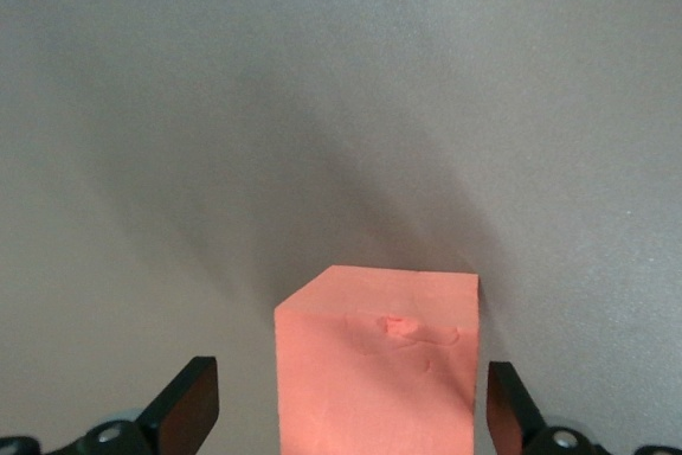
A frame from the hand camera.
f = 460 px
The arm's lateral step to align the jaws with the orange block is 0.9cm to the right.
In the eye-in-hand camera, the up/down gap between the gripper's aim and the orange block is 2.7cm up.
